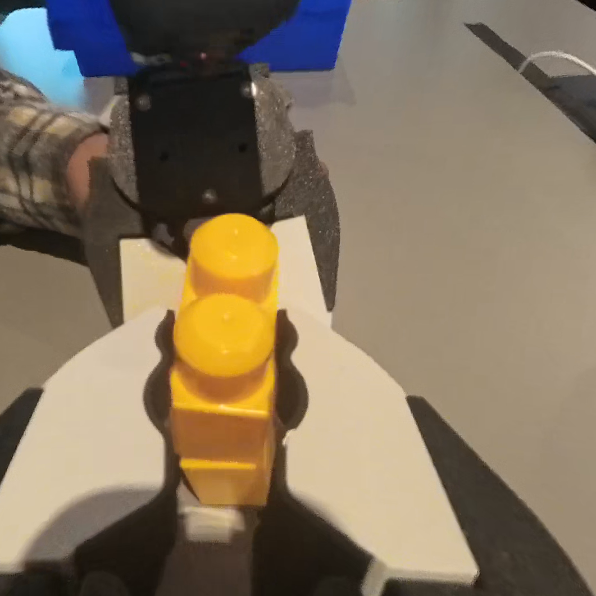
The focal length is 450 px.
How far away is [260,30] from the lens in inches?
4.49

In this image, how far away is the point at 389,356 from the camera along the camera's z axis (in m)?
0.250

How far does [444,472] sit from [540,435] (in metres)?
0.174

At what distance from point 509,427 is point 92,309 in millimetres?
226

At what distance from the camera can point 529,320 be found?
0.280 meters

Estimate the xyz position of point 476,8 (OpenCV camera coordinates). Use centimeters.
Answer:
(22.1, -37.1, 68.9)

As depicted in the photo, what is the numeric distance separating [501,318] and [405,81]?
324 mm

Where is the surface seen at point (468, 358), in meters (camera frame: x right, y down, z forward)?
(0.087, 0.035, 0.255)

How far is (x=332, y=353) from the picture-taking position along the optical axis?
0.353 ft

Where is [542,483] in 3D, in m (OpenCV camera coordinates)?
(0.103, 0.083, 0.209)

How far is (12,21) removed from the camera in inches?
22.67

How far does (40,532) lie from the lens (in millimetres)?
57

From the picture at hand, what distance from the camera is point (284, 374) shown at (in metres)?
0.101

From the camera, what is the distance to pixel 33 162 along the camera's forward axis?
0.811ft

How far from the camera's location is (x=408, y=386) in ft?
0.778
